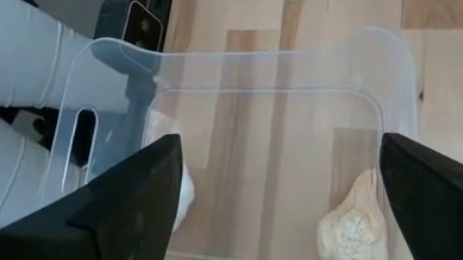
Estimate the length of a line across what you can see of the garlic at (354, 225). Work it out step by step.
True size ≈ 3.9 cm
Edge pixels: (318, 225), (385, 225)
Size in the image = 385 - 318 = 67 px
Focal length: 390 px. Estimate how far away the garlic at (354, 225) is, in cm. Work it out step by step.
Depth = focal length × true size / size in the image = 390 × 3.9 / 67 = 22.7 cm
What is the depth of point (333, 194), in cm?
25.3
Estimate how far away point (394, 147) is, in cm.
9.7
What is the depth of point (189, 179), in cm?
27.8
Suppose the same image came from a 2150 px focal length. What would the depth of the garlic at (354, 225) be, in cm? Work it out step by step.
Depth = focal length × true size / size in the image = 2150 × 3.9 / 67 = 125.1 cm
